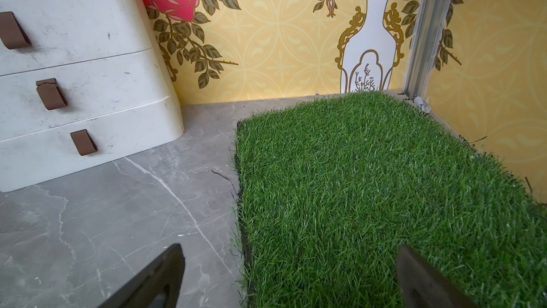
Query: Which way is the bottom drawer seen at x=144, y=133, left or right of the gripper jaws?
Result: left
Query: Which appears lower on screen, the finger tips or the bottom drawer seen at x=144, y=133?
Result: the finger tips
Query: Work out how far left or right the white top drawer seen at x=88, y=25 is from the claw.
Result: 0.276 meters to the left
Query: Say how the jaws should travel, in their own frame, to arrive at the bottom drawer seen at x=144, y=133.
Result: 0.258 meters to the left, 0.087 meters down, 0.282 meters forward
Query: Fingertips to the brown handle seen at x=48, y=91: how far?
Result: 0.405 meters
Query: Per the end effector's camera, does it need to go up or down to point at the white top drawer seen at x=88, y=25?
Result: up
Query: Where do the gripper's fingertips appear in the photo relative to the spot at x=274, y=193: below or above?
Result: below
